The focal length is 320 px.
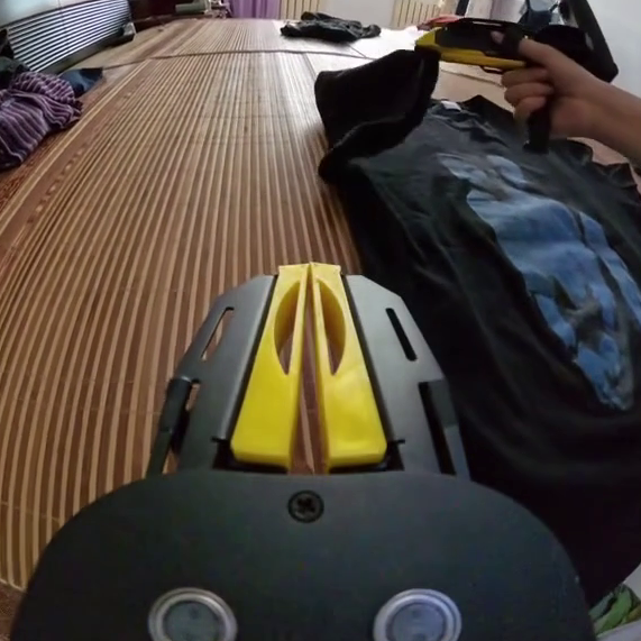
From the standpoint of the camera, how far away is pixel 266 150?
24.0 centimetres

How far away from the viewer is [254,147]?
0.242 m

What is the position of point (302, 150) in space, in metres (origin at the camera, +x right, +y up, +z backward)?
(-0.015, 0.144, -0.244)

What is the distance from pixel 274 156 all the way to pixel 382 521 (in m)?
0.257

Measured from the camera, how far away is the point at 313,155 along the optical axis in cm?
24.2

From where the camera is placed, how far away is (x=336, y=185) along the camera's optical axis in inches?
8.66

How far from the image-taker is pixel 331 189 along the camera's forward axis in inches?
8.63

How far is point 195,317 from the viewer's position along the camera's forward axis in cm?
16.9

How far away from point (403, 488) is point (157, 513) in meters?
0.045

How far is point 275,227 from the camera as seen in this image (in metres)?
0.191

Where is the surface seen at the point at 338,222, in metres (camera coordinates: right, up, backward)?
(0.012, 0.063, -0.199)

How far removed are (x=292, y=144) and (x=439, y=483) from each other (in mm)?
274

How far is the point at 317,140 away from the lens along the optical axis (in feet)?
0.849

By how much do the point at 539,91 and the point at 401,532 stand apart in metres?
0.301

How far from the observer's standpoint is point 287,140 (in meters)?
0.252

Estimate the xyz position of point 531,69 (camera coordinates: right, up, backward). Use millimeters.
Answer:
(178, 193, -169)
